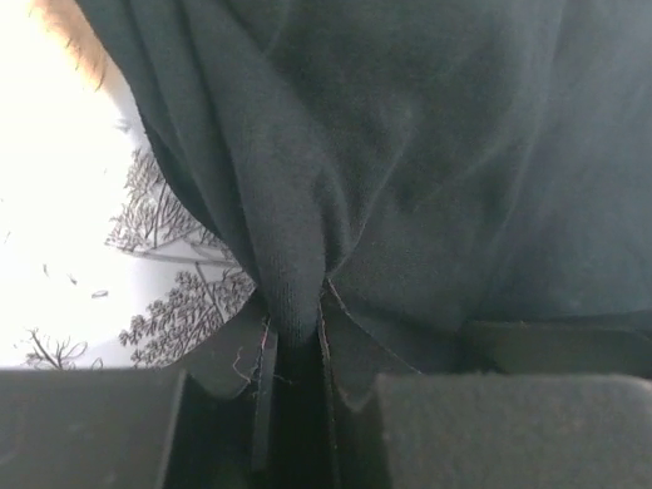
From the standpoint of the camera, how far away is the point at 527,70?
171mm

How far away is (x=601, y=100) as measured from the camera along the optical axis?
21.0 cm

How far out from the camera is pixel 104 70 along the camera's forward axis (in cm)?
10.8

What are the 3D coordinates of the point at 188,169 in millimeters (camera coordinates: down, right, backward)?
(-18, -34, -118)

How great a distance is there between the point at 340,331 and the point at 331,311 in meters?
0.013

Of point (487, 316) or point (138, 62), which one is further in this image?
point (487, 316)

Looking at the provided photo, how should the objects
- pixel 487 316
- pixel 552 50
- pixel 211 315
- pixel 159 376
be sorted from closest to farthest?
pixel 159 376
pixel 211 315
pixel 552 50
pixel 487 316

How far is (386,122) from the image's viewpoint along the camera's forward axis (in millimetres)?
148

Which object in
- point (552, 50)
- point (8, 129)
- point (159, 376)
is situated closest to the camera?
point (159, 376)

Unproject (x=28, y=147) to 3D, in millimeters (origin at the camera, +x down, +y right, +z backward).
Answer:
(-21, -65, -102)

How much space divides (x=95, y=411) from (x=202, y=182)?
3.52 inches

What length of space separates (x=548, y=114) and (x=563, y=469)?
0.622 ft

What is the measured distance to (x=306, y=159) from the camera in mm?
128

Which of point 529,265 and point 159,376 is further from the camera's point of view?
point 529,265

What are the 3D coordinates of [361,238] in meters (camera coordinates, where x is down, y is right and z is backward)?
(-0.002, 0.011, -0.157)

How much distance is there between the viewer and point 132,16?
10.6 cm

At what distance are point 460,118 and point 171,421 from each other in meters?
0.150

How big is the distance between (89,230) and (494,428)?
0.355 feet

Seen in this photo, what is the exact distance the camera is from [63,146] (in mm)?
107

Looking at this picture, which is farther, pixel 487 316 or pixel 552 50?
pixel 487 316

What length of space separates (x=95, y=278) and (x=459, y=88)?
125 mm

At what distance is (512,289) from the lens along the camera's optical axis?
0.687 ft

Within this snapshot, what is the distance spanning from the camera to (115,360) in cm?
12.9
